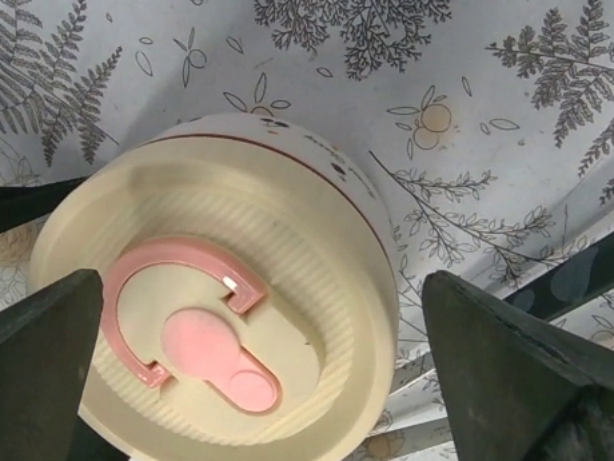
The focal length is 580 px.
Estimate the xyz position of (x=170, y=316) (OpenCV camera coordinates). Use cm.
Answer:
(-4.0, 2.5, 16.8)

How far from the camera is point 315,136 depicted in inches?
7.79

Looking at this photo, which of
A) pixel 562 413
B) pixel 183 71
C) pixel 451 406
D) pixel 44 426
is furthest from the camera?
pixel 183 71

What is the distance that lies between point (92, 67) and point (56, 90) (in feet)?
0.063

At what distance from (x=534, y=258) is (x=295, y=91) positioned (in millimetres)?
104

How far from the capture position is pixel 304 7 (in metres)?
0.189

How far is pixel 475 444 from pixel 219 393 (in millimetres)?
87

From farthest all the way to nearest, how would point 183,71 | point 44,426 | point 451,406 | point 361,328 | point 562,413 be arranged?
point 183,71
point 361,328
point 451,406
point 44,426
point 562,413

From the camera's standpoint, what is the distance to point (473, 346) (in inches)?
4.60

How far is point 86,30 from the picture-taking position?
20.4cm

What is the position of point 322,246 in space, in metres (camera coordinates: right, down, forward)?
(0.004, 0.004, 0.152)

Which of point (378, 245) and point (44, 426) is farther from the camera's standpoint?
point (378, 245)

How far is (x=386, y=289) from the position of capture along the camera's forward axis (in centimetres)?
16.2

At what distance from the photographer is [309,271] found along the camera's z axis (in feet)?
0.514

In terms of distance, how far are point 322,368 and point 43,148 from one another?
14.6 centimetres

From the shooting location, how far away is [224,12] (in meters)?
0.194

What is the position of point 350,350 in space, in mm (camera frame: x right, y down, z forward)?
(12, 34, 165)

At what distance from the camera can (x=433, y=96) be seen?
0.639 ft

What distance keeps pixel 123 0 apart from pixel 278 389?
0.467 ft

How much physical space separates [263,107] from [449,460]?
170 mm

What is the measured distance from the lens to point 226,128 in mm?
178

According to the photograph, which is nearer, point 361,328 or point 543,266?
point 361,328

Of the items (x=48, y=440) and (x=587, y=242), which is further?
(x=587, y=242)
